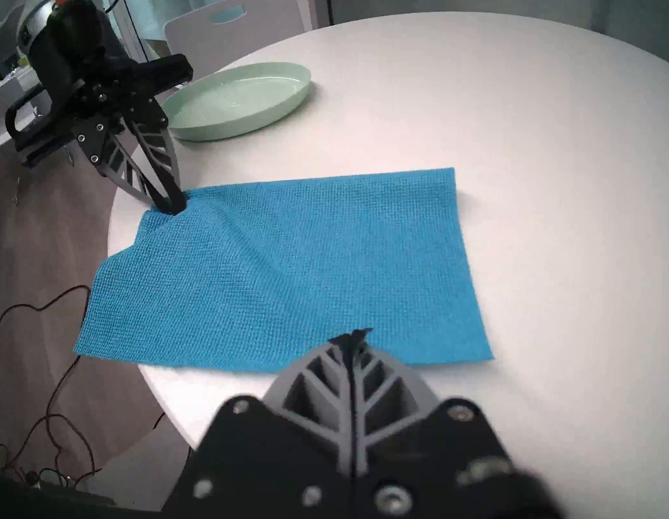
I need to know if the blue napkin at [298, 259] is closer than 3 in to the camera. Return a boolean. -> false
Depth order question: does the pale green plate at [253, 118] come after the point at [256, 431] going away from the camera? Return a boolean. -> true
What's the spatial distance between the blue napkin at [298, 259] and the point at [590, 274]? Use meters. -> 0.171
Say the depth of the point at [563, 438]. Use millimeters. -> 110
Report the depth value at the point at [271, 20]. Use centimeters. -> 92.5
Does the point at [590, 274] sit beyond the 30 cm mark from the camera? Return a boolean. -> false
